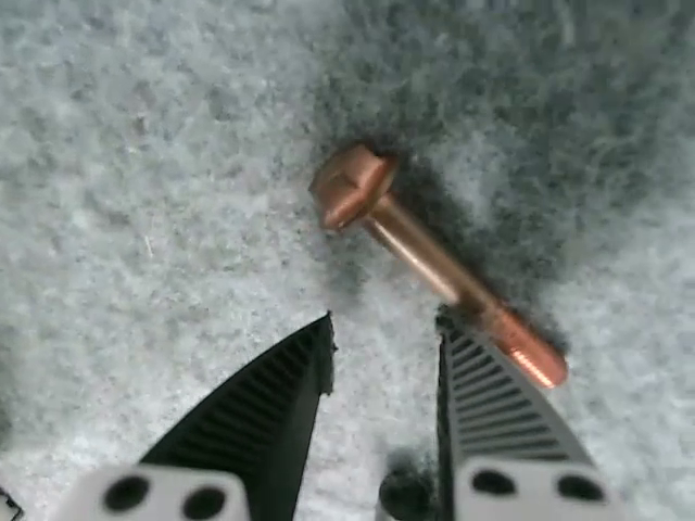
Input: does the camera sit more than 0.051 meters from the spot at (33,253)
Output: yes
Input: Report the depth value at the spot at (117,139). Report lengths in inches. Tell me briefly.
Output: Looking through the camera, the spot at (117,139) is about 4.1 inches away.
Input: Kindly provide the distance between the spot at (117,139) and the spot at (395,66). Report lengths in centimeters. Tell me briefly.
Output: The straight-line distance between the spot at (117,139) and the spot at (395,66) is 6.0 centimeters.
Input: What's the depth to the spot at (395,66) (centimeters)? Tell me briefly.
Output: Relative to the camera, the spot at (395,66) sits at a depth of 8.6 centimeters.
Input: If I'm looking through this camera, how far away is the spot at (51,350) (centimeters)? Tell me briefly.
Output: In this image, the depth of the spot at (51,350) is roughly 14.1 centimeters.
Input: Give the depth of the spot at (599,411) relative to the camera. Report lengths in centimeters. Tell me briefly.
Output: The spot at (599,411) lies at roughly 11.5 centimeters from the camera.
